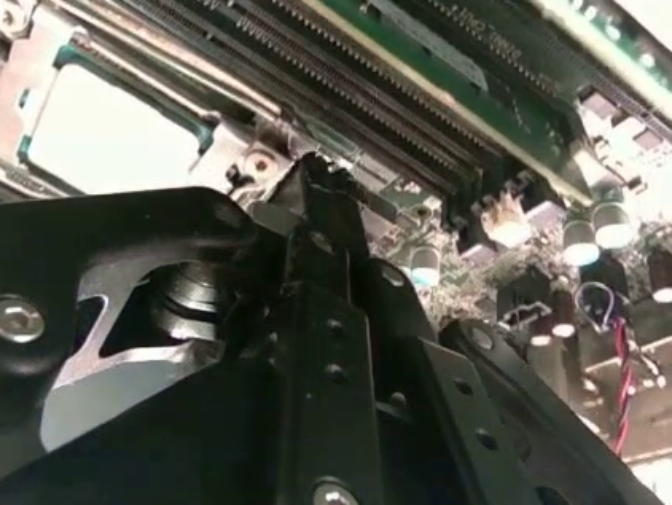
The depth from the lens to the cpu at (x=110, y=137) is 0.159 m.
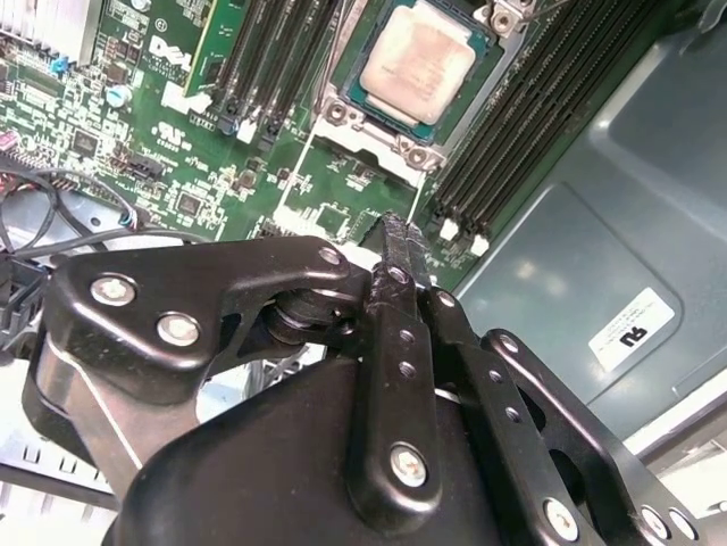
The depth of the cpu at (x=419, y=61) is 0.203 m.
